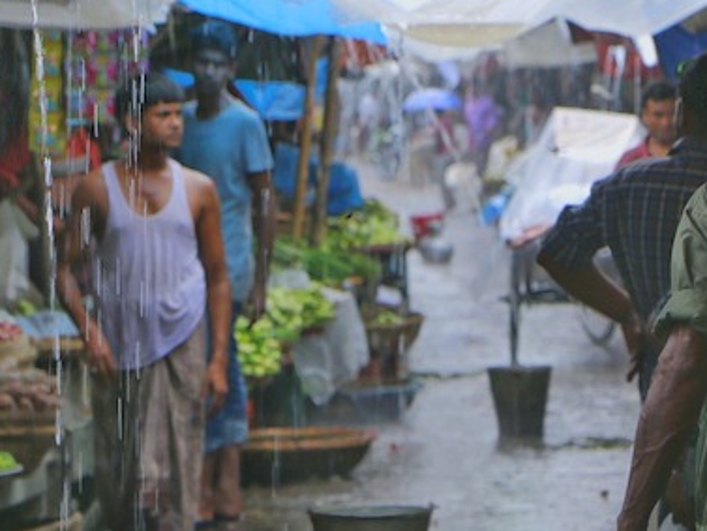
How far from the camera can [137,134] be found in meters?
7.77

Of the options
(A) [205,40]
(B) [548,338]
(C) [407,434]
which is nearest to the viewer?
(A) [205,40]

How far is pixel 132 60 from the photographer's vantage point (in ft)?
40.7

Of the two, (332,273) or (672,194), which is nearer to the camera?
(672,194)

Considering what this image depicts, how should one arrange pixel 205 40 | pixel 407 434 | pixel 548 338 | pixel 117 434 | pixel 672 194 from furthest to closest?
pixel 548 338 → pixel 407 434 → pixel 205 40 → pixel 117 434 → pixel 672 194

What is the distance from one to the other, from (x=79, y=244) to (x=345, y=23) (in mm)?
4105

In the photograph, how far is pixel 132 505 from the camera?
24.9 feet

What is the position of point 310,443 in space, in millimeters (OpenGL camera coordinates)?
(-243, -1002, -10725)

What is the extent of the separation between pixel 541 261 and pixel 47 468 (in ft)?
12.4

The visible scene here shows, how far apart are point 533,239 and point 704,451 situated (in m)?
12.4

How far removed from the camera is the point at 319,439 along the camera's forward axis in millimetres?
10920

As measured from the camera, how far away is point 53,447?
8.64 meters

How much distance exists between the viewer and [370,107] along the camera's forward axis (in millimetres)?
44796

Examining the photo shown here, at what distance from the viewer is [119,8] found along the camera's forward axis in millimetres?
9932

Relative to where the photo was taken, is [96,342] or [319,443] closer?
[96,342]

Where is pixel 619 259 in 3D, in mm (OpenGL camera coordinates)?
(770, 16, -5505)

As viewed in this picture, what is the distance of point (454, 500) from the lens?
405 inches

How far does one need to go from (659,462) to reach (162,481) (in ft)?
13.6

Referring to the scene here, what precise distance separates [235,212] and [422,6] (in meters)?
1.75

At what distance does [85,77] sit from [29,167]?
0.74 meters

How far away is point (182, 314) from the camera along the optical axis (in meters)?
7.73

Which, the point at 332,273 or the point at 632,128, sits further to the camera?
the point at 632,128

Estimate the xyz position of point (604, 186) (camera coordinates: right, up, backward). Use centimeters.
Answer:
(72, 23, -547)
